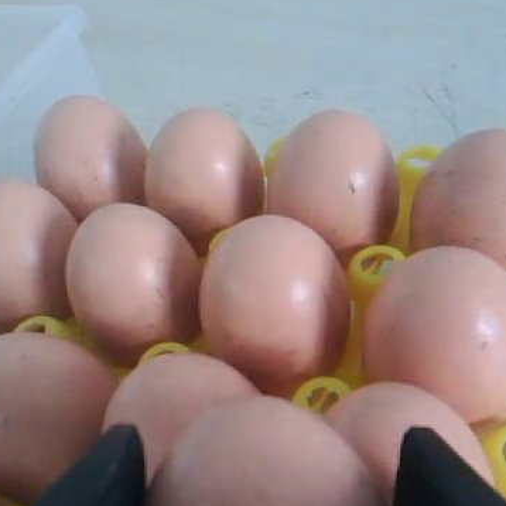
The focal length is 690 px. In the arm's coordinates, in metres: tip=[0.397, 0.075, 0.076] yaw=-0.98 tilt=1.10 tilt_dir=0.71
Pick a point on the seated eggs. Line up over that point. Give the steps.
Seated eggs: pixel (276, 298)
Where the gripper would land: (273, 475)
Gap right in the picture ≈ -0.003 m
Gap up in the picture ≈ 0.056 m
Picture right, in the arm's axes = (cos(yaw), sin(yaw)) = (cos(-0.98), sin(-0.98)) = (0.557, -0.830)
Picture up, in the arm's axes = (-sin(yaw), cos(yaw)) = (0.830, 0.557)
Move = gap right × picture right + gap up × picture up = -0.003 × (0.557, -0.830) + 0.056 × (0.830, 0.557) = (0.045, 0.034) m
Goal = tip + move = (0.397, 0.075) + (0.045, 0.034) = (0.442, 0.109) m
Distance to move = √(0.045² + 0.034²) = 0.056 m
Lined up already (within 0.02 m)? 0.056 ≥ 0.02, so no
